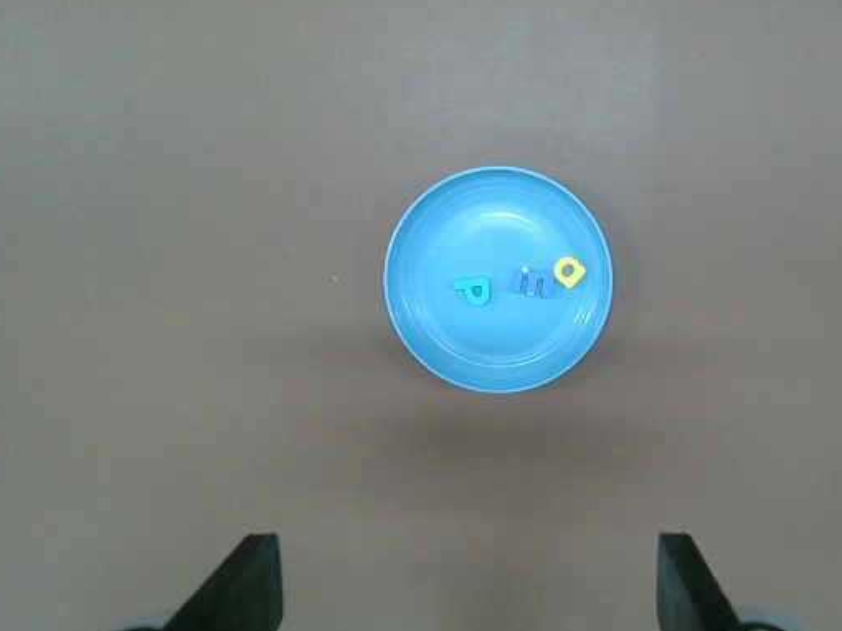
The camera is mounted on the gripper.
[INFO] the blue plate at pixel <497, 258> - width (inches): 8
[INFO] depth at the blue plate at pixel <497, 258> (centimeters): 57
